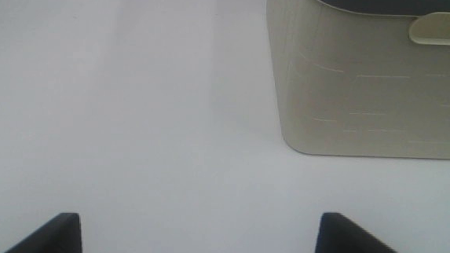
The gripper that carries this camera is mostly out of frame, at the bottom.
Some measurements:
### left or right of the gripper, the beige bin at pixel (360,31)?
right

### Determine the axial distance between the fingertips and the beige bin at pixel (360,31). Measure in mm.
214

